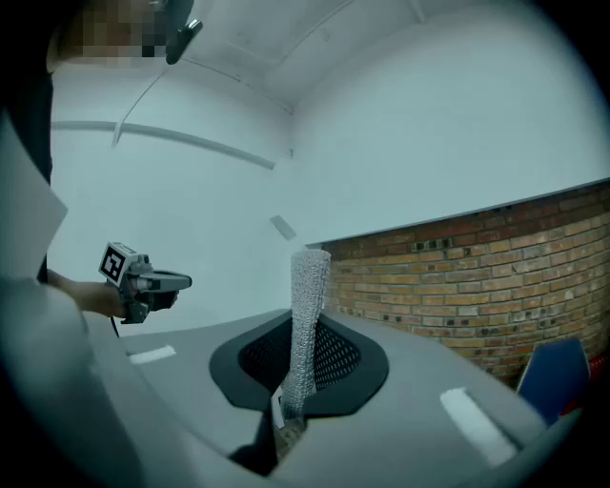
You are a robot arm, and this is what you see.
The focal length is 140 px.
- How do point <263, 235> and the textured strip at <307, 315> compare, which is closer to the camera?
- the textured strip at <307, 315>
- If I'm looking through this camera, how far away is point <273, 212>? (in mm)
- 1110 millimetres
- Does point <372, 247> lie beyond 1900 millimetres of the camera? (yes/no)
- no
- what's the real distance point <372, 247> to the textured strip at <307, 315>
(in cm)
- 87.7 centimetres
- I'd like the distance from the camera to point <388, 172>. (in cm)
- 65.1 centimetres
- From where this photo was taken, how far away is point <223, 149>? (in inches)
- 34.9 inches
